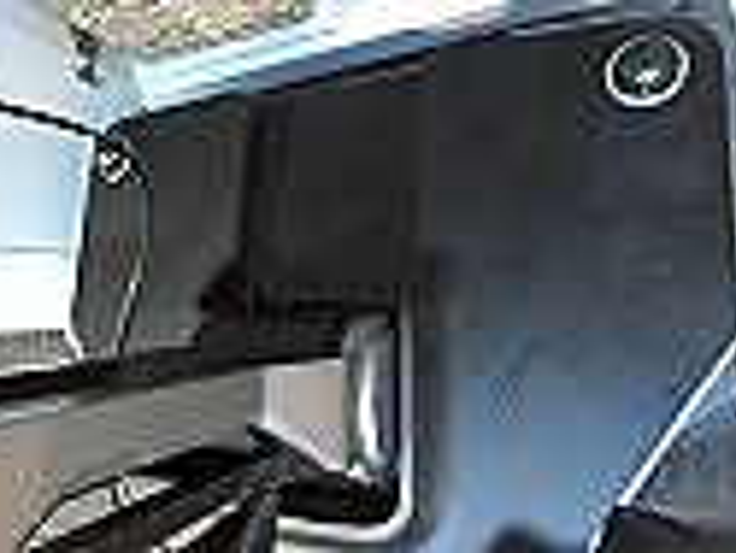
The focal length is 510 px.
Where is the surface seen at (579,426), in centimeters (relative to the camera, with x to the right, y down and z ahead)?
(15.3, 10.9, 37.6)

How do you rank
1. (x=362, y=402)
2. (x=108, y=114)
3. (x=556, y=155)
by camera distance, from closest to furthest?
(x=362, y=402) → (x=556, y=155) → (x=108, y=114)

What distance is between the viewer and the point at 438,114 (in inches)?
17.98

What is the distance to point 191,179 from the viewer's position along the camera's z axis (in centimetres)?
55.2

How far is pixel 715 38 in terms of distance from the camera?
38.1 centimetres

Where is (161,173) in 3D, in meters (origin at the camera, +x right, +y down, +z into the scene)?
(-0.231, -0.115, 0.569)

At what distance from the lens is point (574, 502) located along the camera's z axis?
1.211ft

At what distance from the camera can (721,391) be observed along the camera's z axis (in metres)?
0.359

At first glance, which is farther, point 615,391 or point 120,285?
point 120,285

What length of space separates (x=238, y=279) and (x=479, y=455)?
28.1 cm

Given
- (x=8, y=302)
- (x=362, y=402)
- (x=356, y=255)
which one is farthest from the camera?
(x=8, y=302)

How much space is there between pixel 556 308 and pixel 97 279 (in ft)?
1.616

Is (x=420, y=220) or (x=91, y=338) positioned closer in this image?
(x=420, y=220)

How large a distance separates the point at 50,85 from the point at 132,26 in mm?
141

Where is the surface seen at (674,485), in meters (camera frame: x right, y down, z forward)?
(0.357, 0.244, 0.608)

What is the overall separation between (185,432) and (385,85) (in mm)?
416

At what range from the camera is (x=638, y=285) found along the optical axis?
1.237 ft

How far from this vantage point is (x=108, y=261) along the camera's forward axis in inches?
22.76

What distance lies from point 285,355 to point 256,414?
0.094 meters

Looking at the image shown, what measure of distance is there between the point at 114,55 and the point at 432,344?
722 millimetres

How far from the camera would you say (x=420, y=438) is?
0.407 m

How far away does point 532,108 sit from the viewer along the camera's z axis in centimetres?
42.5
